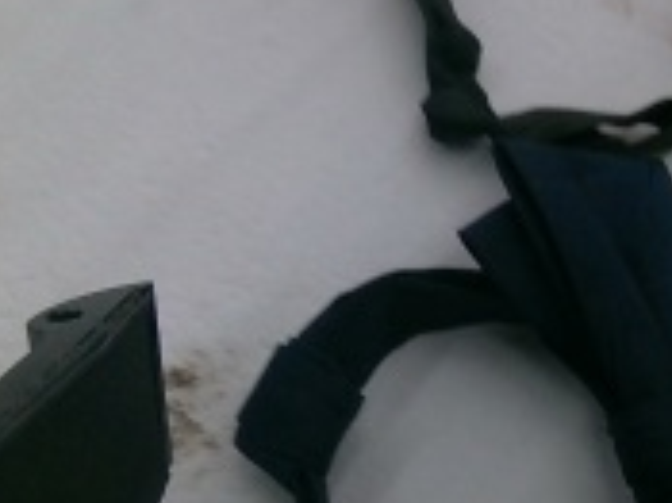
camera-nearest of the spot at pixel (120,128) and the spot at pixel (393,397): spot at pixel (393,397)
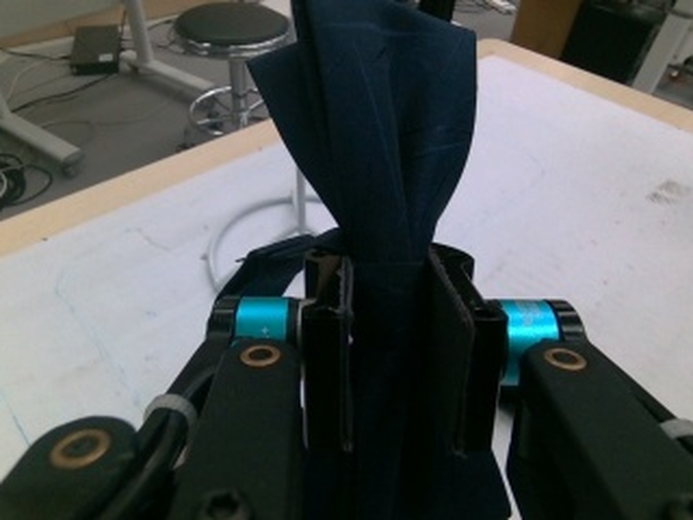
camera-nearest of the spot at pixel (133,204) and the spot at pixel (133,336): spot at pixel (133,336)
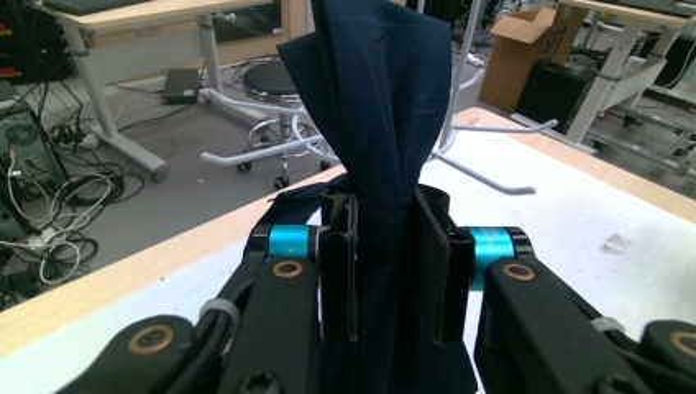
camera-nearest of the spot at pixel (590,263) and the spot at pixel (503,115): spot at pixel (590,263)
